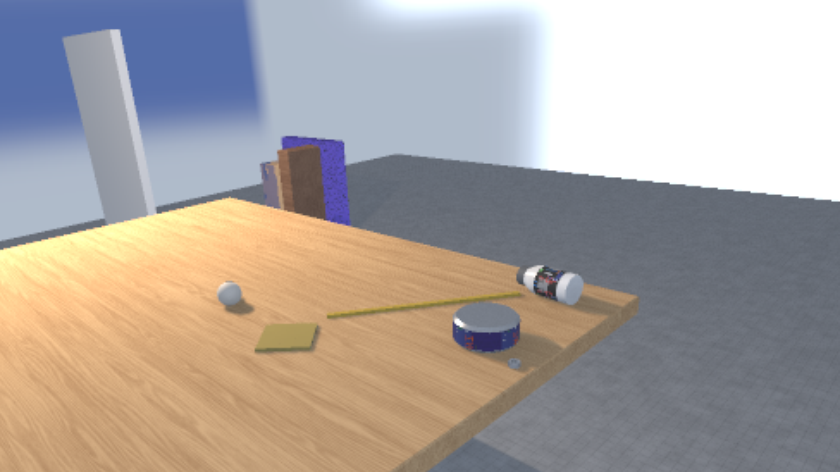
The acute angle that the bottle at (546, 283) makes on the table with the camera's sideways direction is 47 degrees.
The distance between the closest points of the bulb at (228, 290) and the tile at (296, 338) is 4 in.
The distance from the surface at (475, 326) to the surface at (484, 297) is 7 in.
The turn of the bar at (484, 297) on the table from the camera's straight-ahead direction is 78 degrees.
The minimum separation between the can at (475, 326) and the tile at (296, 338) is 7 in.
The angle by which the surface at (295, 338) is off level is 1 degree.
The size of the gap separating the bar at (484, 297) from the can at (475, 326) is 3 in.
